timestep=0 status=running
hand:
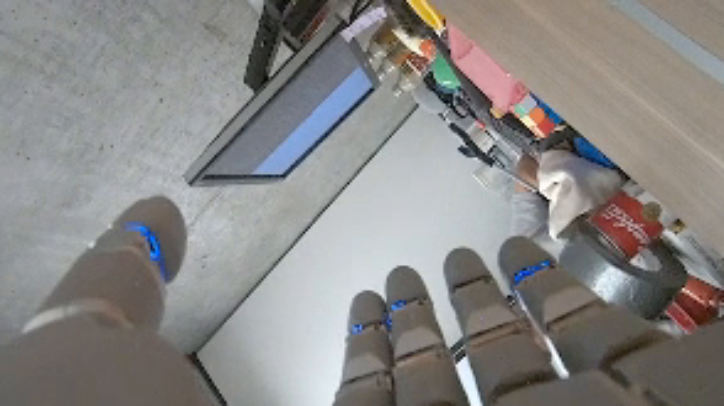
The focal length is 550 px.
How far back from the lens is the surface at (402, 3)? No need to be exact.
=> 1.0 m
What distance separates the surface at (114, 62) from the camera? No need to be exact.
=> 1.3 m
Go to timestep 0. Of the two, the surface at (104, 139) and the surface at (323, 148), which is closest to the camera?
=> the surface at (104, 139)
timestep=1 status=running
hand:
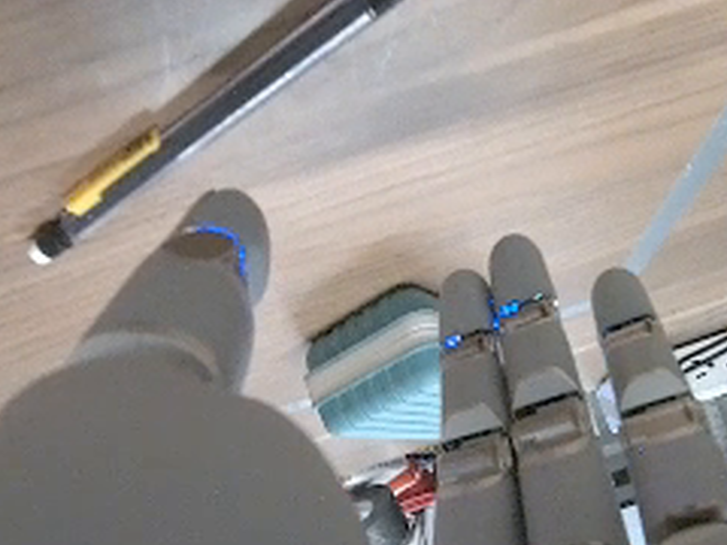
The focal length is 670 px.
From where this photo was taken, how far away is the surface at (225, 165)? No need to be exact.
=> 0.2 m
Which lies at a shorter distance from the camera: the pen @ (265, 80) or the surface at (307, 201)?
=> the pen @ (265, 80)
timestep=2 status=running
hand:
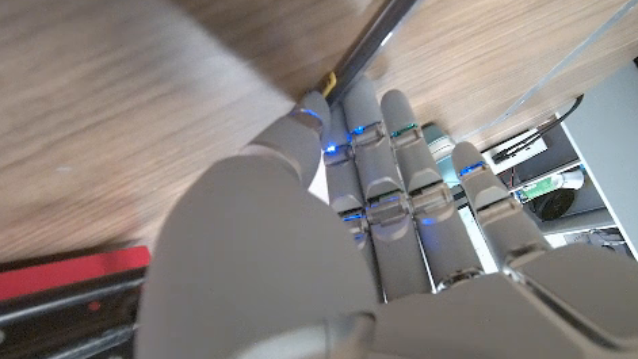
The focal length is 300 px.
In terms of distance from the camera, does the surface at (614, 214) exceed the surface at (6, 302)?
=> yep
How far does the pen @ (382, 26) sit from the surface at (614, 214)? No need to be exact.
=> 1.7 m
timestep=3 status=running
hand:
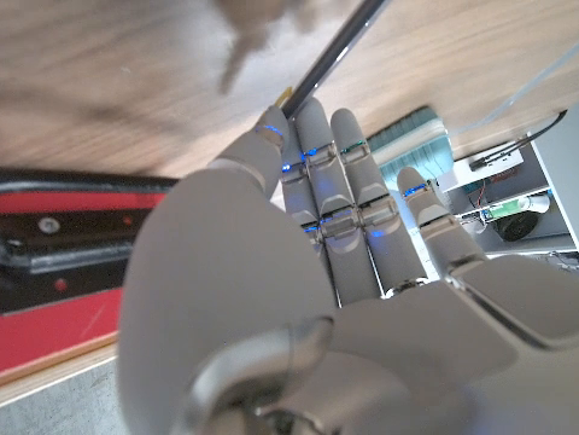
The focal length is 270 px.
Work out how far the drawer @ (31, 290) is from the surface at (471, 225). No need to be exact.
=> 2.5 m
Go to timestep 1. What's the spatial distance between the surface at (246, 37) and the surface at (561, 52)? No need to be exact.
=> 0.1 m
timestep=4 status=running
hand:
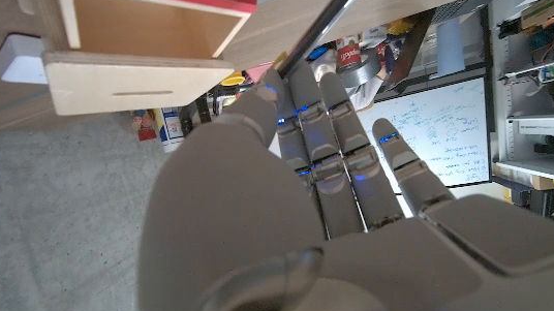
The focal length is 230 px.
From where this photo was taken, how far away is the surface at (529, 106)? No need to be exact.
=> 1.7 m
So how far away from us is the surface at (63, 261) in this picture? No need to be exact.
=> 0.8 m
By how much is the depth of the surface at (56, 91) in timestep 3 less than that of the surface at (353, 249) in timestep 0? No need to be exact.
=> 2.2 m
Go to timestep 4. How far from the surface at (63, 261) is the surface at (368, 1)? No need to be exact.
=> 1.1 m
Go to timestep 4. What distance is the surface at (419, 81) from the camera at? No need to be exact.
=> 1.8 m
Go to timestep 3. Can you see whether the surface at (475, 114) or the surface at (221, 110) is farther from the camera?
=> the surface at (475, 114)
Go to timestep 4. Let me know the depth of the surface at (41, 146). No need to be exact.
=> 0.8 m
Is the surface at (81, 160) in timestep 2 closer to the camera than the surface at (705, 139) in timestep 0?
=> yep
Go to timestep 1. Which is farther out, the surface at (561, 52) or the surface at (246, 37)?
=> the surface at (561, 52)
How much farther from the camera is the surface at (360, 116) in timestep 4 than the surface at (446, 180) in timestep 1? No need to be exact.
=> 1.7 m
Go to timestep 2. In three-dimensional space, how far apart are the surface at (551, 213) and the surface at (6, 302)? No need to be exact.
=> 2.4 m
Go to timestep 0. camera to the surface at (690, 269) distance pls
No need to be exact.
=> 0.7 m
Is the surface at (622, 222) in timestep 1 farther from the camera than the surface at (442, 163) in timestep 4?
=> nope
